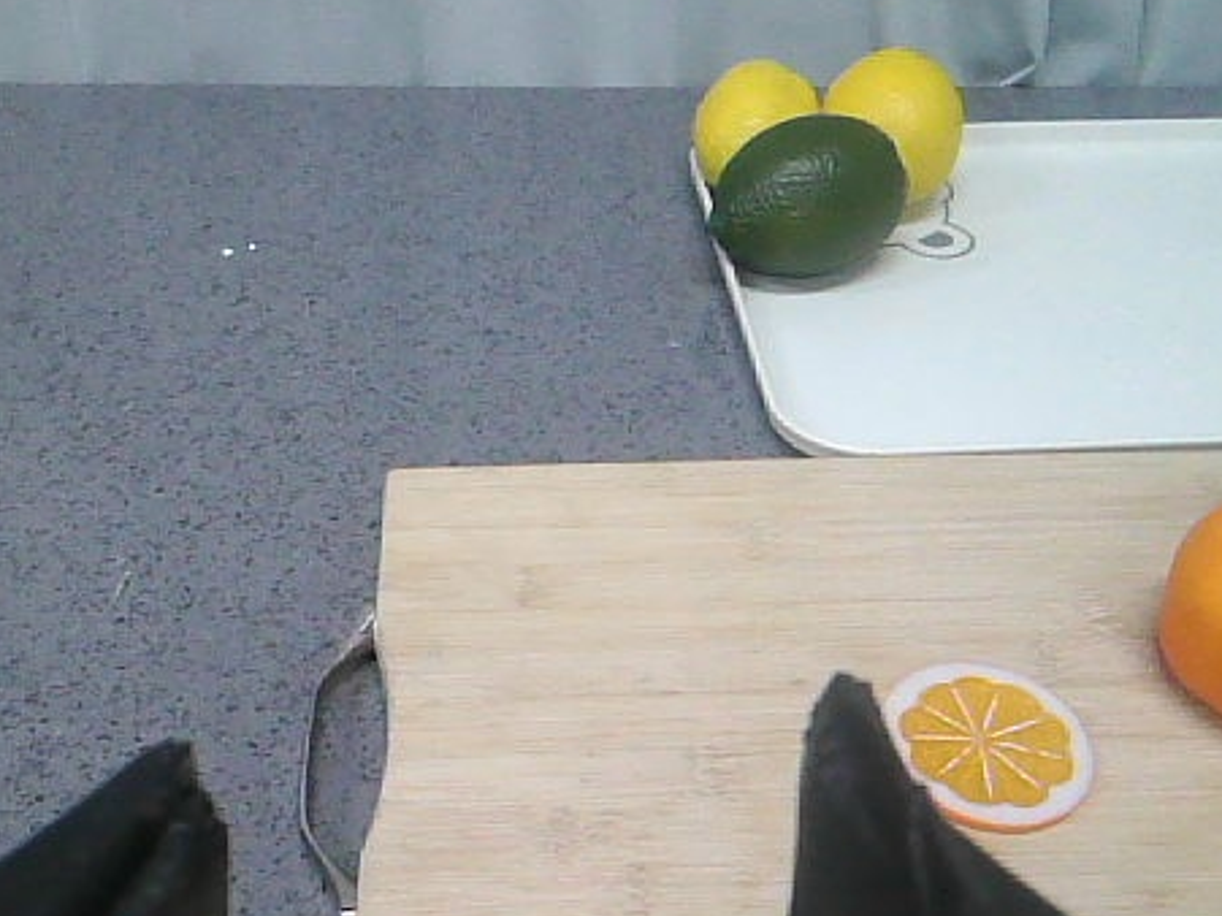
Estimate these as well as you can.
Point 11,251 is 0 centimetres above the countertop.
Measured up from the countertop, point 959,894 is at 23 centimetres.
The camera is 31 centimetres above the countertop.
